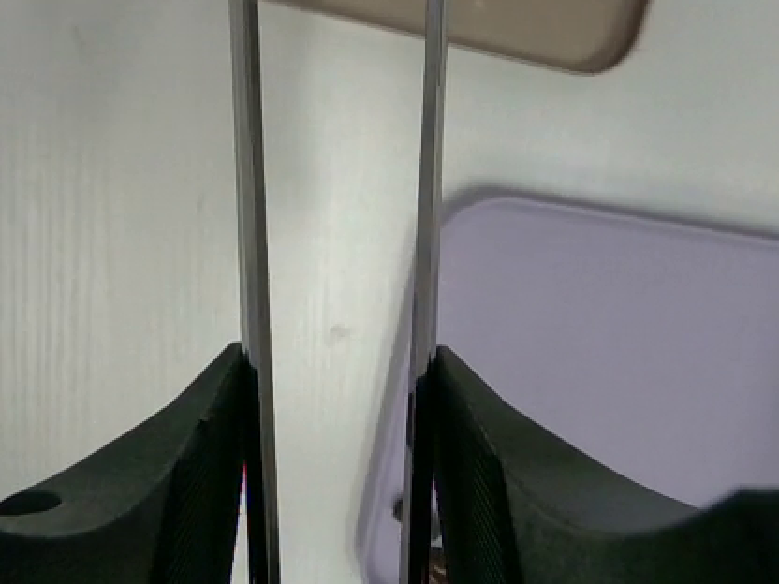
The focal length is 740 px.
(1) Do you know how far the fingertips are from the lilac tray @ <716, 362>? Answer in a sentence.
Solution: The gap between the jaw tips and the lilac tray @ <716, 362> is about 29cm.
